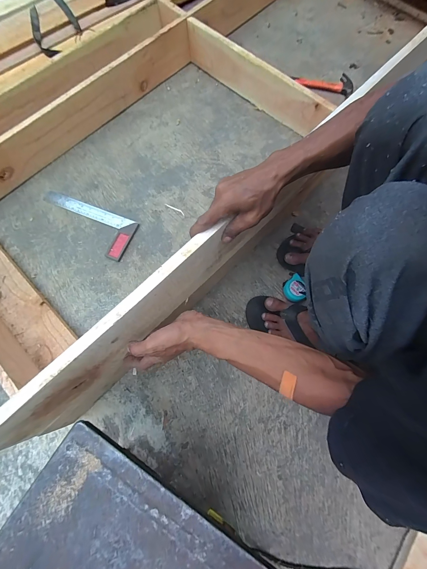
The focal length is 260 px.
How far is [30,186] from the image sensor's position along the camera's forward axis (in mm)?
742

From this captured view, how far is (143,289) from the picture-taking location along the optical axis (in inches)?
14.50

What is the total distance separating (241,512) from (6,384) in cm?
51.9

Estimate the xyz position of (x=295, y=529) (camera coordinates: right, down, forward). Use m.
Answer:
(0.161, 0.480, 0.501)

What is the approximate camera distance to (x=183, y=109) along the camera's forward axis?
0.825 m

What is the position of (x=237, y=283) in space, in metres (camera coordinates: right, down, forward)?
(0.060, -0.001, 0.647)

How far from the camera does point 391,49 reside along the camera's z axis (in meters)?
0.883

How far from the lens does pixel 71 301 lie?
649 millimetres

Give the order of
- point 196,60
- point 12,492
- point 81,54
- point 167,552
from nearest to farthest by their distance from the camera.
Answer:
point 167,552 → point 12,492 → point 81,54 → point 196,60

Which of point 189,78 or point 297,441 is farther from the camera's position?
point 189,78

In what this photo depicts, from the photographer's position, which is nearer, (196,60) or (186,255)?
(186,255)

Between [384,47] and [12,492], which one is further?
[384,47]

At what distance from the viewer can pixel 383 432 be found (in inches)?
8.28

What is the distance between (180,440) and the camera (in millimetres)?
553

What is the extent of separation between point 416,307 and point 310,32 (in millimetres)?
1201

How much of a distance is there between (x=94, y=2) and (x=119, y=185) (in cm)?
72.9

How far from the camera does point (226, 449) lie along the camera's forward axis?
1.801 feet

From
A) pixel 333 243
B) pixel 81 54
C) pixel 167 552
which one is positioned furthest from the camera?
pixel 81 54

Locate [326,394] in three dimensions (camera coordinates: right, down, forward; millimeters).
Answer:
(143, 138, 322)

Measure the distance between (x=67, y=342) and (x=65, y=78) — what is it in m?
0.777

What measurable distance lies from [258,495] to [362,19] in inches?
61.31

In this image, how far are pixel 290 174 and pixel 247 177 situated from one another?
60mm

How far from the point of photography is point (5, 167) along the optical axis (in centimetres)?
68.7
